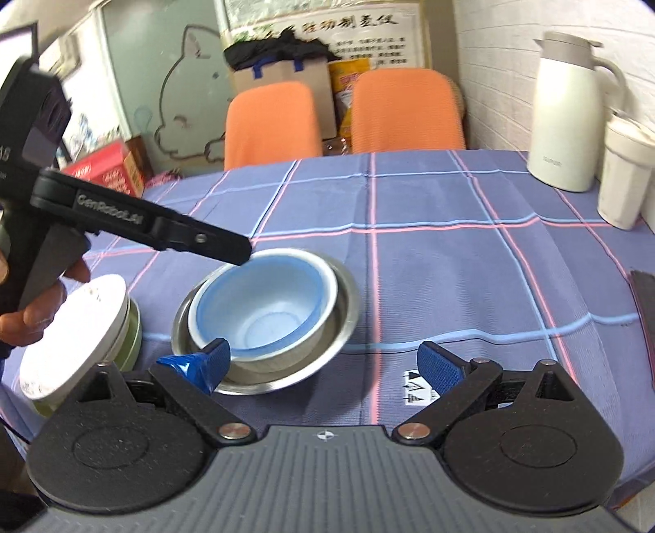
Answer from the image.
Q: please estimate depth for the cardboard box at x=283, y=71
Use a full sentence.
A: Measured from the camera, the cardboard box at x=283, y=71 is 1.060 meters away.
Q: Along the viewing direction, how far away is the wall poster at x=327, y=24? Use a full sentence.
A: The distance between the lens and the wall poster at x=327, y=24 is 1.053 meters.
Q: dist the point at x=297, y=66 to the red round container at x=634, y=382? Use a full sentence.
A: I'd need a view that shows the red round container, and this one doesn't.
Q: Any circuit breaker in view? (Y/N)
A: N
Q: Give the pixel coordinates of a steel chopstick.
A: No steel chopstick in view, so I can't say.
